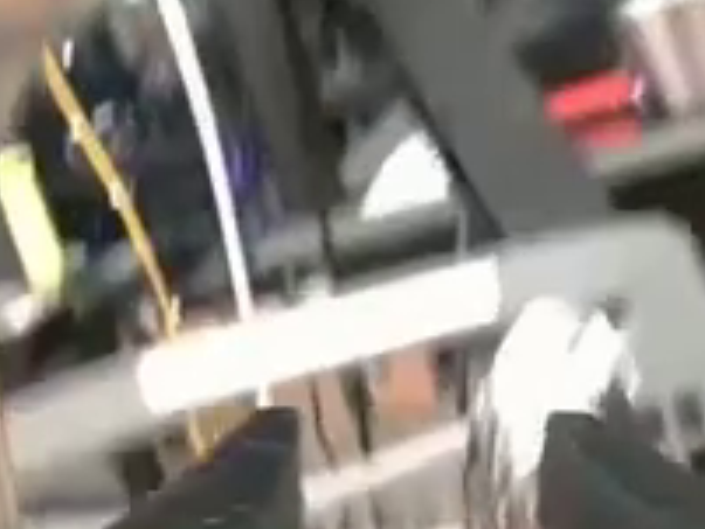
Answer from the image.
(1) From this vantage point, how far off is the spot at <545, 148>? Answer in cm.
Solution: 42.4
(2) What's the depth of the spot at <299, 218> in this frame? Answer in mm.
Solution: 778
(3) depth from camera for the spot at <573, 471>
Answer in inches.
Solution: 3.6
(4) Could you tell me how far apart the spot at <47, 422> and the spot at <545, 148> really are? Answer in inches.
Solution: 8.2
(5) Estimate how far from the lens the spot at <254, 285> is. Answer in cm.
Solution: 73.5
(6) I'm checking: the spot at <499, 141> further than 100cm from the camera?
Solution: No
